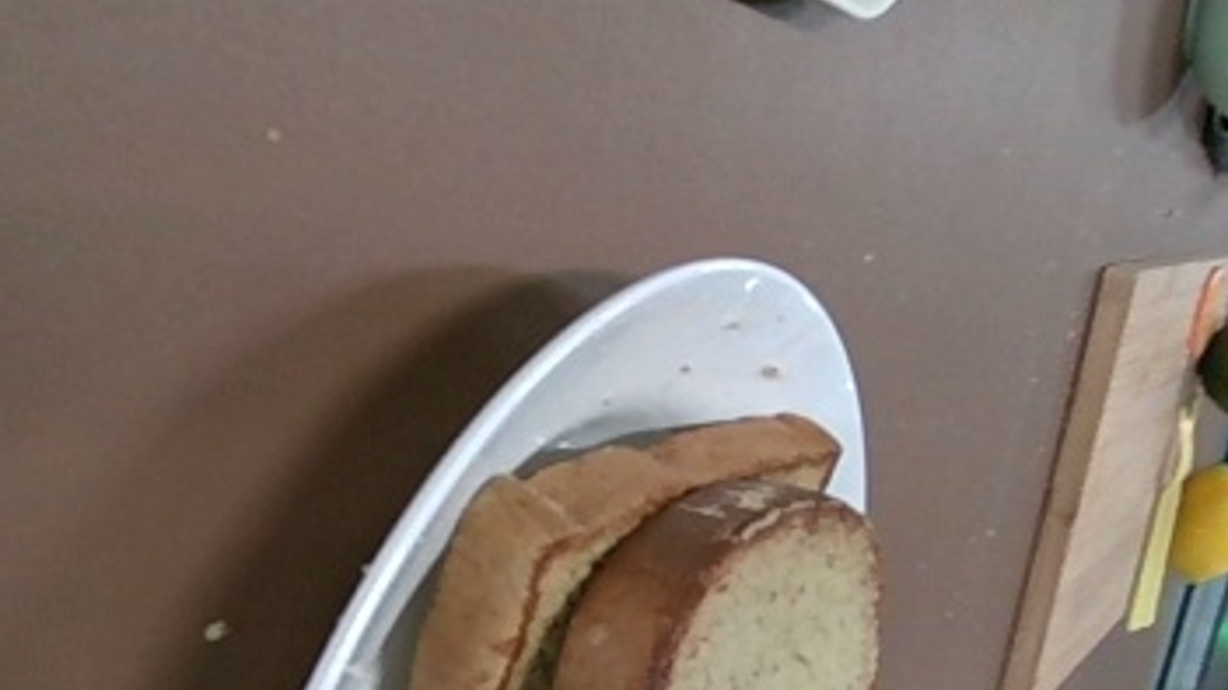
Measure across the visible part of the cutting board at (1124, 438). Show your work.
Physical size ~ 23.5 cm
Opposite edges: (1061, 682), (1170, 265)
Size in pixels = sqrt((1170 - 1061)**2 + (682 - 265)**2) = 431 px
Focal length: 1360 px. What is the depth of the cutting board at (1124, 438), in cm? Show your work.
Depth = focal length * physical size / size in pixels = 1360 * 23.5 / 431 = 74.2 cm
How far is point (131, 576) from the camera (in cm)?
19.3
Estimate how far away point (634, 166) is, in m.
0.276
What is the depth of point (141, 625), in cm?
19.6
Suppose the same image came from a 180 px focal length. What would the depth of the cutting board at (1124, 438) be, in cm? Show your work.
Depth = focal length * physical size / size in pixels = 180 * 23.5 / 431 = 9.8 cm
